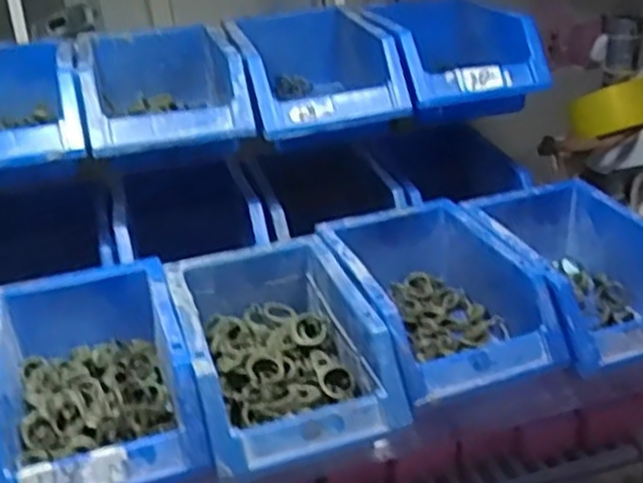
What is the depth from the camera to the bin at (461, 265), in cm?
56.6
